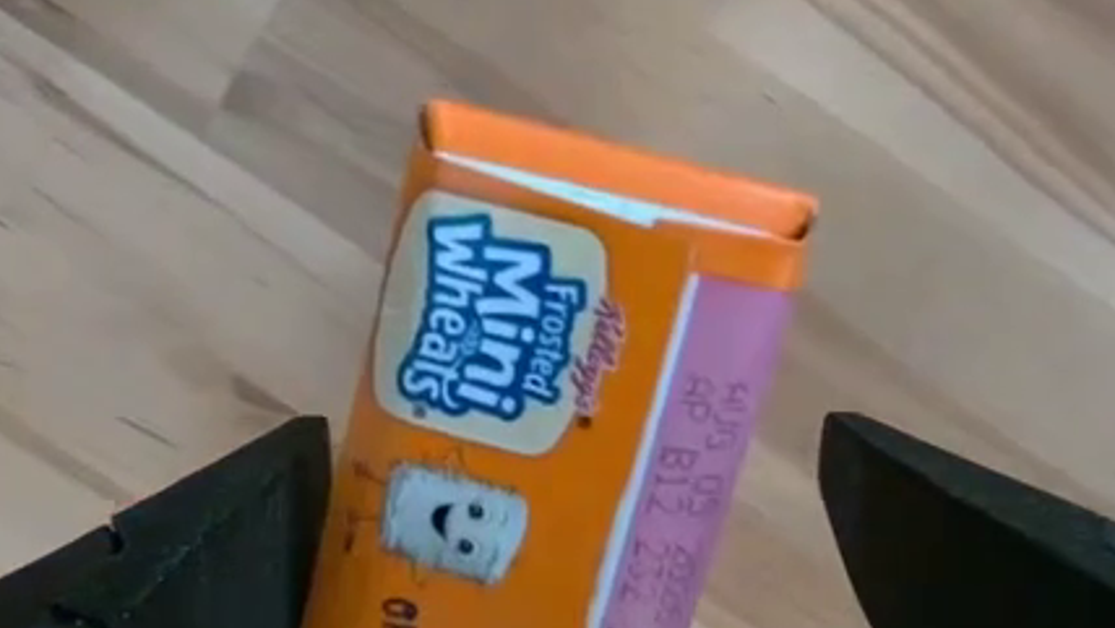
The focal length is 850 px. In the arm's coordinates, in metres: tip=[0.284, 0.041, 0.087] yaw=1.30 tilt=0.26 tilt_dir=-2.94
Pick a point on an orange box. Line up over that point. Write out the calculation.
Orange box: pixel (597, 261)
Spot straight below the gripper: (589, 447)
Error right in the image ≈ 0.001 m
Error up in the image ≈ 0.026 m
Image right, in the arm's axes = (cos(yaw), sin(yaw)) = (cos(1.30), sin(1.30)) = (0.267, 0.964)
Image up, in the arm's axes = (-sin(yaw), cos(yaw)) = (-0.964, 0.267)
Move = error right × image right + error up × image up = 0.001 × (0.267, 0.964) + 0.026 × (-0.964, 0.267) = (-0.025, 0.008) m
Target = tip + move = (0.284, 0.041) + (-0.025, 0.008) = (0.259, 0.049) m
Length of the move = √((-0.025)² + 0.008²) = 0.026 m
Lined up before moving (within 0.02 m)? 0.026 ≥ 0.02, so no
